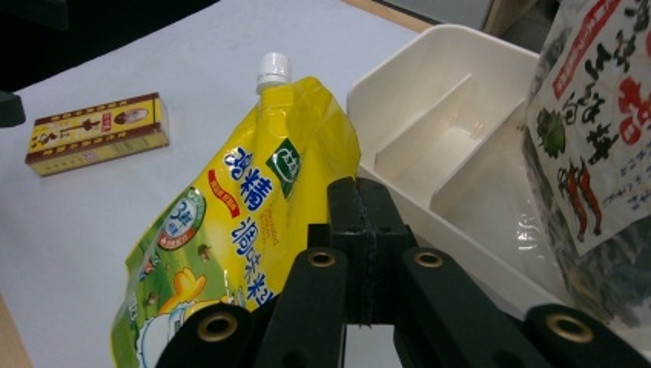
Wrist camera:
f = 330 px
How far away does the spot at pixel (x=65, y=278) sit from the point where this was shot?
Answer:
About 0.254 m.
Along the viewing direction, how far away is the spot at pixel (x=323, y=43)?
Answer:
Approximately 0.428 m.
Need depth of the spot at pixel (x=79, y=325) from the camera.
Answer:
Roughly 0.233 m.
From where this photo was taken, how far away is the spot at pixel (x=25, y=137)?
Answer:
It's roughly 0.348 m from the lens.
what's the real distance the spot at pixel (x=91, y=269) to the spot at pixel (x=25, y=137)
Answer:
I'd say 0.198 m.
How far from the camera would you say the spot at pixel (x=91, y=269) is?
Answer:
The depth is 0.258 m.
How far into the scene is the spot at pixel (x=461, y=278), counting from the camera?
Answer:
Approximately 0.065 m.
